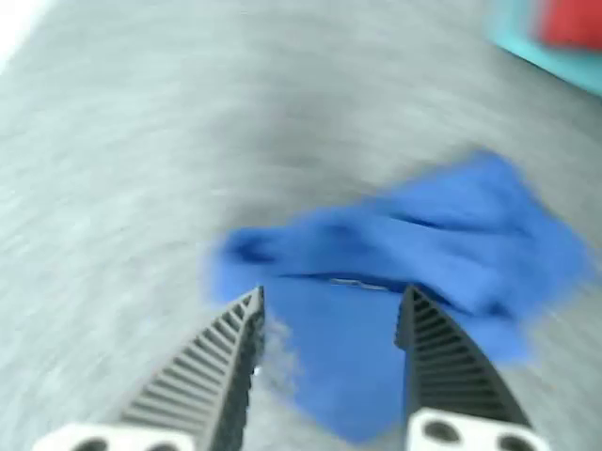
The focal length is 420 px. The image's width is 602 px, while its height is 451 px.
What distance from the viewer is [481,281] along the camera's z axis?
262 millimetres

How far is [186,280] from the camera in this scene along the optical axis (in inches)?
11.77

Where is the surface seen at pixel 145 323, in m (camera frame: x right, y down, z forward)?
(-0.109, 0.069, 0.300)

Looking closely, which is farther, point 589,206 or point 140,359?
point 140,359

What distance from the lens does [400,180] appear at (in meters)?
0.28

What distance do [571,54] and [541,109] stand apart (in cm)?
3.4

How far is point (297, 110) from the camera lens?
296 millimetres

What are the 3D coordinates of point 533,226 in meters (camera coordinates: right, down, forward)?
(0.138, 0.000, 0.251)

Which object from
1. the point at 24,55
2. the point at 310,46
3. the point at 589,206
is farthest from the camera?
the point at 24,55

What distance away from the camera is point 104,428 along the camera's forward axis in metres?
0.07

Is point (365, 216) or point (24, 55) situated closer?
point (365, 216)

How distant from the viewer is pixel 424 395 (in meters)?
0.09

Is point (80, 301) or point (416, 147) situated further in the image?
point (80, 301)

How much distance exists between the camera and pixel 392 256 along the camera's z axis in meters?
0.28

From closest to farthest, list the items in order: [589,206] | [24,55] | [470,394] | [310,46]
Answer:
[470,394]
[589,206]
[310,46]
[24,55]

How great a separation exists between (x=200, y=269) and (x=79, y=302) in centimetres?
9.5

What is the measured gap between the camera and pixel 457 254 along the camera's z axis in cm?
26.5

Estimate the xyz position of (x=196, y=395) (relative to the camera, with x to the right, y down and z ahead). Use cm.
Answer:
(-2.1, 3.4, 8.7)

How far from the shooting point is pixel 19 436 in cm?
30.5

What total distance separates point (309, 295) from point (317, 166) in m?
0.09

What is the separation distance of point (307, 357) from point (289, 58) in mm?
206

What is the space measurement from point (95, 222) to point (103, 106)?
8.7 cm

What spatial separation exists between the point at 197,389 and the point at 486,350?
0.746 ft
